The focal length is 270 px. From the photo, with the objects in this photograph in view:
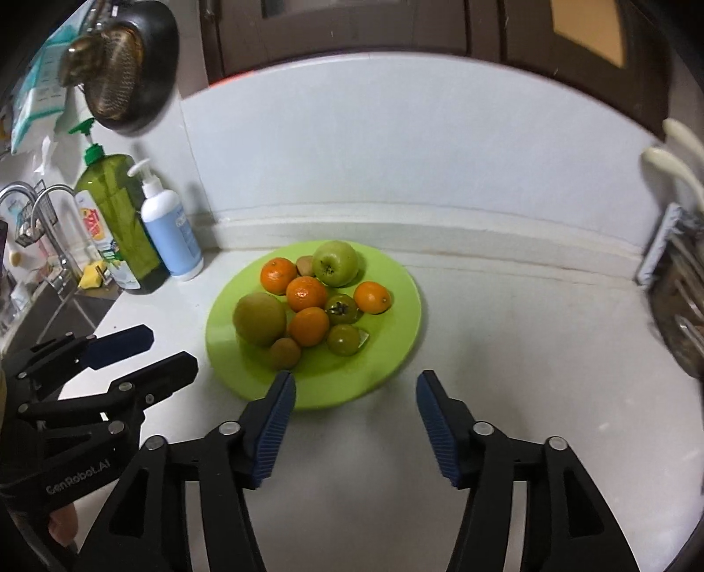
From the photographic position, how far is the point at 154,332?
283 mm

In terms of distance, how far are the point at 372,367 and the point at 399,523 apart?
0.128 metres

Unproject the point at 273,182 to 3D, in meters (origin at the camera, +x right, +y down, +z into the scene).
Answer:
(-0.109, -0.160, 0.323)

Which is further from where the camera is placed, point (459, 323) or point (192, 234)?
point (192, 234)

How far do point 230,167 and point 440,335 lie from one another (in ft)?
1.112

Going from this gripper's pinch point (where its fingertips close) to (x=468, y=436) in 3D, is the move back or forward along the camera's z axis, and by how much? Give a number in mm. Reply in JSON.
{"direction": "back", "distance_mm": 56}

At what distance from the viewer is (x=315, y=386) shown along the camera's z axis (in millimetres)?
213

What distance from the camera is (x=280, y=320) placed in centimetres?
23.9

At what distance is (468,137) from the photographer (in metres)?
0.244

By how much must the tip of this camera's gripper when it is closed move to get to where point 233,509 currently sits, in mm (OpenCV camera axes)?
(-30, 12, -84)

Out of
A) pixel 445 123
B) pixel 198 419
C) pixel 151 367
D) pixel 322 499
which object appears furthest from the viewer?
pixel 445 123

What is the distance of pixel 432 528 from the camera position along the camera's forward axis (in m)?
0.136

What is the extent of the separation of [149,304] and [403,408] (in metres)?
0.378

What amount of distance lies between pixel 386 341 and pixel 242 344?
0.466ft

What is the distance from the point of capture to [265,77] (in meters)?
0.218

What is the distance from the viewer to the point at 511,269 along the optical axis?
1.044 feet

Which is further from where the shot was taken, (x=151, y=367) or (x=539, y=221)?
(x=539, y=221)

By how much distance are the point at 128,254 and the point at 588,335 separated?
61.4cm

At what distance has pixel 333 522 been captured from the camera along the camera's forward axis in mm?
145

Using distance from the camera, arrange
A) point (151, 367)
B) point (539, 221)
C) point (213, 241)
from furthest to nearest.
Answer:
point (213, 241) > point (539, 221) > point (151, 367)

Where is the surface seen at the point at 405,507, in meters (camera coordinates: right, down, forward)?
(0.035, 0.146, 0.151)

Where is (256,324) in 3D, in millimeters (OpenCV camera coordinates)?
(-88, 20, 229)

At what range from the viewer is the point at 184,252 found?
0.322 meters

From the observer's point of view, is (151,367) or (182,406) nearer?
(151,367)

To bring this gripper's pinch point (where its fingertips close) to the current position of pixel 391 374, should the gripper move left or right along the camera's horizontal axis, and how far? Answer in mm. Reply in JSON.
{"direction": "right", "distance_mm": 28}

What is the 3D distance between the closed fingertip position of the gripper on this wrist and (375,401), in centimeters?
9.8

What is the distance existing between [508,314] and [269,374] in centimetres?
25.4
